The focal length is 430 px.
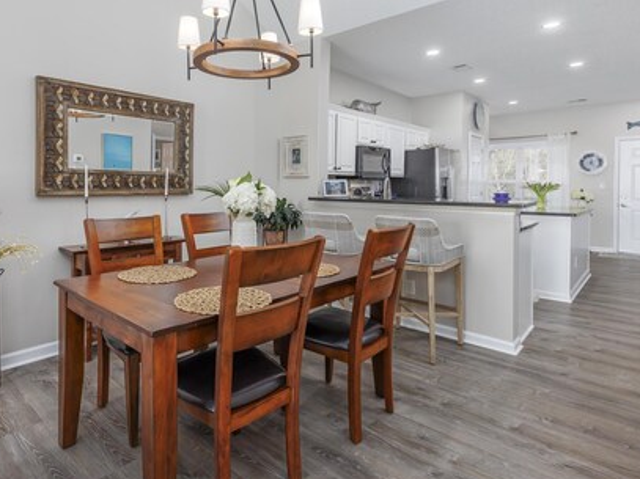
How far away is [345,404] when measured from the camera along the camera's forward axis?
2.46 metres

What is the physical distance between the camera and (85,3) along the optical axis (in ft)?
9.00

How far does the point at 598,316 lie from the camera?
172 inches

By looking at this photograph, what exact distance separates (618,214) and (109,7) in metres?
8.41

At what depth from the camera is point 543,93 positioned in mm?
6892

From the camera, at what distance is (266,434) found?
84.0 inches

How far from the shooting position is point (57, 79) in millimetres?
2612

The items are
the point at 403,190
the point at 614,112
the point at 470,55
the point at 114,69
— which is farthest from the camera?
the point at 614,112

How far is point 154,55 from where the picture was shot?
321 centimetres

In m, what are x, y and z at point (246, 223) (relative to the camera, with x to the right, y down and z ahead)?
(-0.36, -0.08, 2.03)

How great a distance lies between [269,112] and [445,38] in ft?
6.04

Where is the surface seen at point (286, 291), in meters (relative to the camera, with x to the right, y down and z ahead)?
(-0.15, 0.21, 1.82)

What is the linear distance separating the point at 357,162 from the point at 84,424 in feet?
11.7

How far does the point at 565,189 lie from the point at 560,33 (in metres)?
4.73

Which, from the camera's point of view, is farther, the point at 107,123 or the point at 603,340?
the point at 603,340

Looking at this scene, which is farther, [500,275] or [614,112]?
[614,112]

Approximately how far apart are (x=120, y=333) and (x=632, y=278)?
21.3 ft

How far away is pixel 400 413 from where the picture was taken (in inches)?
94.6

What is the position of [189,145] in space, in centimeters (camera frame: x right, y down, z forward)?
(-112, -81, 352)

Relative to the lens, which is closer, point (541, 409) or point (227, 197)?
point (227, 197)

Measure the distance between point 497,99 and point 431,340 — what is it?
5.57 meters

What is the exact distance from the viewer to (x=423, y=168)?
5.49m

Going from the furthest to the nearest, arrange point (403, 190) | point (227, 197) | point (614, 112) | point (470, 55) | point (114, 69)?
point (614, 112) → point (403, 190) → point (470, 55) → point (114, 69) → point (227, 197)
